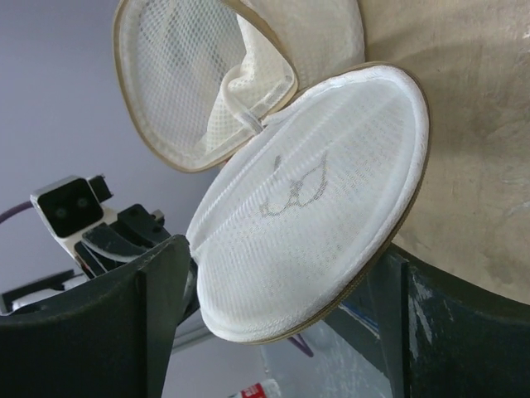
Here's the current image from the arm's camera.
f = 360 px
**Estimate the straight-line distance from the gripper tips to the laundry bag at (281, 273). In centimetres, please. Number only.**
1.3

